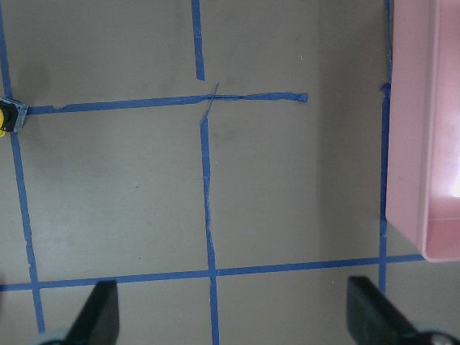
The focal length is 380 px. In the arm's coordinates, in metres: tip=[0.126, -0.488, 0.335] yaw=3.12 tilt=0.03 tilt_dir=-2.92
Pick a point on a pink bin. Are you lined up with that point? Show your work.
Pink bin: pixel (423, 202)
Where the gripper would land: (206, 171)
Gap right in the image ≈ 0.231 m
Gap up in the image ≈ -0.027 m
Image right, in the arm's axes = (cos(yaw), sin(yaw)) = (cos(3.12), sin(3.12)) = (-1.000, 0.022)
Image up, in the arm's axes = (-sin(yaw), cos(yaw)) = (-0.022, -1.000)
Move = gap right * image right + gap up * image up = 0.231 * (-1.000, 0.022) + (-0.027) * (-0.022, -1.000) = (-0.230, 0.032) m
Goal = tip + move = (0.126, -0.488) + (-0.230, 0.032) = (-0.104, -0.456) m
Distance to move = sqrt((-0.230)^2 + 0.032^2) = 0.232 m
Lined up (within 0.02 m)? 0.232 >= 0.02, so no
